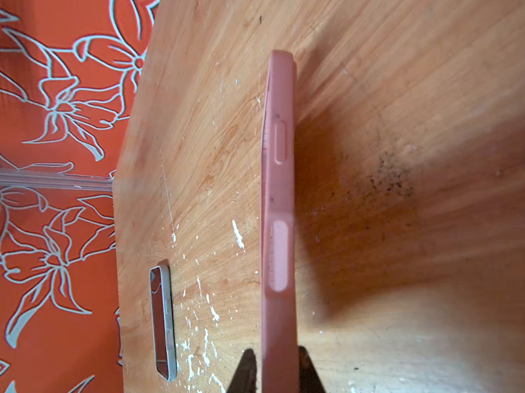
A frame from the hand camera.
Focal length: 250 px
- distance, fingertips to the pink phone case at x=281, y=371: 0.03 metres
